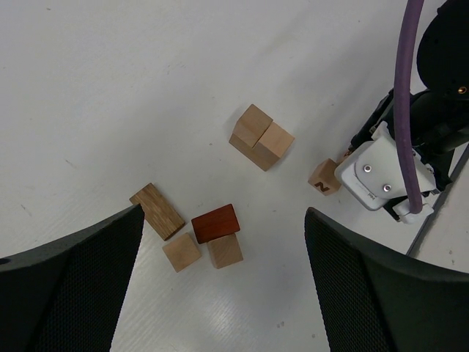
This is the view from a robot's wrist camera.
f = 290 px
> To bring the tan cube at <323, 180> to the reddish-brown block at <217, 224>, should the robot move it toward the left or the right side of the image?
Left.
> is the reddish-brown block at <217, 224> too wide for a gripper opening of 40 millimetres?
No.
